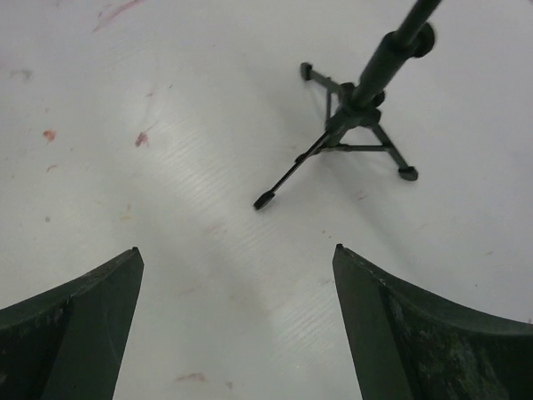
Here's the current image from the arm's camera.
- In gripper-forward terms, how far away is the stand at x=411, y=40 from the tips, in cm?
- Roughly 10.8 cm.
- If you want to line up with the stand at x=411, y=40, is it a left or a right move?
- For the stand at x=411, y=40, it's right.
